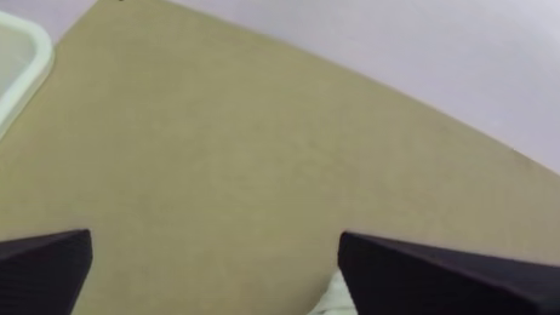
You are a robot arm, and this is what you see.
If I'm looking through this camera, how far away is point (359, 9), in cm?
55.3

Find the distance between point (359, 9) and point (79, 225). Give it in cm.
45.6

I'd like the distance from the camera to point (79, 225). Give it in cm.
28.6

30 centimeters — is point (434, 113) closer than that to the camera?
no

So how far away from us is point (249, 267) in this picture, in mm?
316

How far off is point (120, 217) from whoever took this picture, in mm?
303

